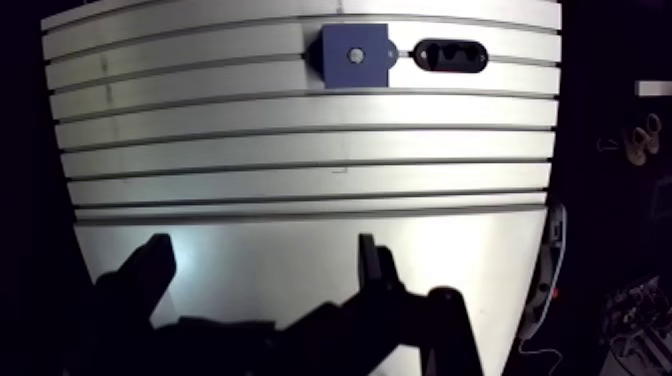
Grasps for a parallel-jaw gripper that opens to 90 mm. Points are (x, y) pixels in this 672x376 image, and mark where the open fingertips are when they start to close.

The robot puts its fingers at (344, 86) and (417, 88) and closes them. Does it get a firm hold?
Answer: No

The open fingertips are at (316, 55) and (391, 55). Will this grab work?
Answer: Yes

